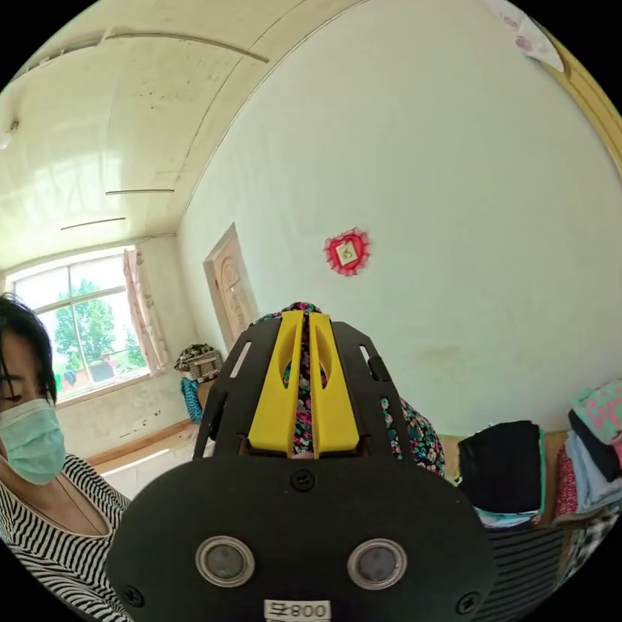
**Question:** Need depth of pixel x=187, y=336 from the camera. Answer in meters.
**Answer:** ~3.089m

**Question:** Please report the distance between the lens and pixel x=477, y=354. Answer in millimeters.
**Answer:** ~728mm

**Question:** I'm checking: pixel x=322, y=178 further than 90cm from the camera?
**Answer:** Yes

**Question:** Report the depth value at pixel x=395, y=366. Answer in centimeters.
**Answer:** ~104.3cm

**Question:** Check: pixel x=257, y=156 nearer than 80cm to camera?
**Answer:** No

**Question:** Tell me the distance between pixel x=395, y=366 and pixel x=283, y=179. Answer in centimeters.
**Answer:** ~141.3cm

